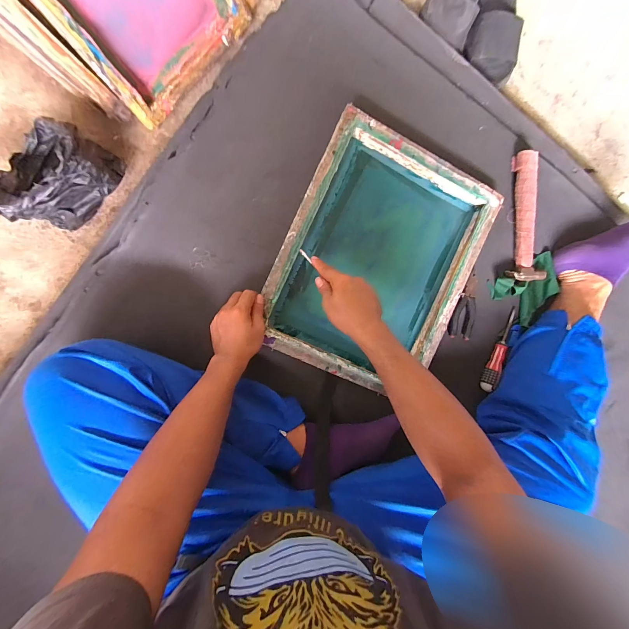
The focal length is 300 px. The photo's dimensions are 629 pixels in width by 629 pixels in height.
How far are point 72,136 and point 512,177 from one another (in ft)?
2.61

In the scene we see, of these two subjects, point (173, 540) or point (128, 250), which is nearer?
point (173, 540)

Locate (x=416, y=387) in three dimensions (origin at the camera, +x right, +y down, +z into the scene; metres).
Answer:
(0.139, 0.100, 0.413)

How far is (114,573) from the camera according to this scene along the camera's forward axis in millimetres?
257

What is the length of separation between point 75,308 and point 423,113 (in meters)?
0.74

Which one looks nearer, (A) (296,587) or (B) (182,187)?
(A) (296,587)

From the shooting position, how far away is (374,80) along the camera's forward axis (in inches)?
22.80

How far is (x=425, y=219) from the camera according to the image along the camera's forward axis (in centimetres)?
62.2

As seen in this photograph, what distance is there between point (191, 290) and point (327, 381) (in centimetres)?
32.2

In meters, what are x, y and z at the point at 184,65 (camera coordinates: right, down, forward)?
(-0.239, -0.460, 0.559)

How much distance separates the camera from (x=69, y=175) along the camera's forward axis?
1.569 ft

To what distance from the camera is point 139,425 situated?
1.380 feet

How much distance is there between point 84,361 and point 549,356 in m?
0.78

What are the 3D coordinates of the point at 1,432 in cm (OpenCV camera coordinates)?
(-53.5, 20.3, 51.8)

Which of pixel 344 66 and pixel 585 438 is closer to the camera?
pixel 585 438

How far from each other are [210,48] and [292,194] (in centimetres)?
30.8

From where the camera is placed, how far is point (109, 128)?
575 mm

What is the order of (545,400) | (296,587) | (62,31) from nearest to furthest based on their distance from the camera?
(296,587), (62,31), (545,400)

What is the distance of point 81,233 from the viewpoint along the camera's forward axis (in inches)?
22.95

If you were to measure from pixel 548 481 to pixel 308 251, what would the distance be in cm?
54.6

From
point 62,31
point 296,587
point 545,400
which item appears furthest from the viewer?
point 545,400

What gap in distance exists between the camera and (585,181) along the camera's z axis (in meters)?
0.68

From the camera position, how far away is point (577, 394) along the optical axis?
20.65 inches
